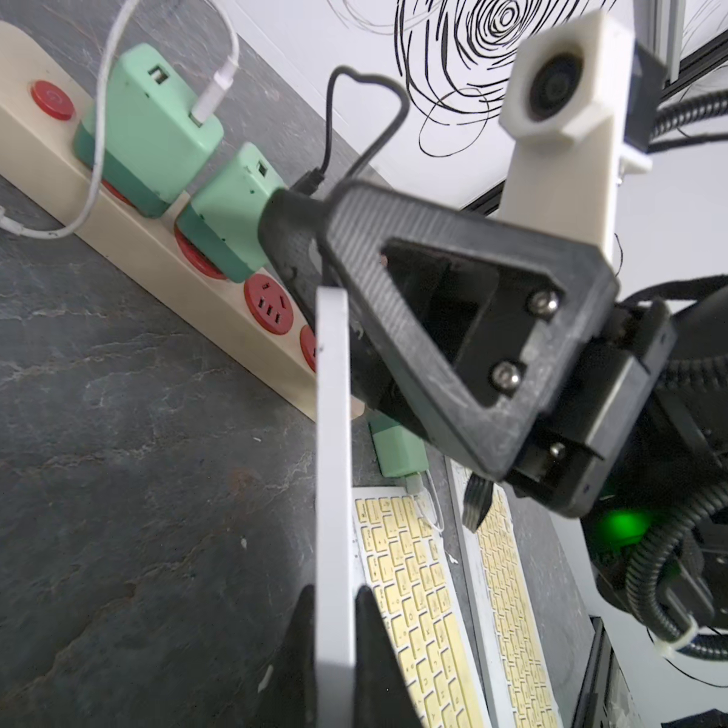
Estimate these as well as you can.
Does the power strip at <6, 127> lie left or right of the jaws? left
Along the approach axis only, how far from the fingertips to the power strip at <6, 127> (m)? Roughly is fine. 0.12
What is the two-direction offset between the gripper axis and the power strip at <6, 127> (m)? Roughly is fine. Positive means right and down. [-0.13, -0.10]
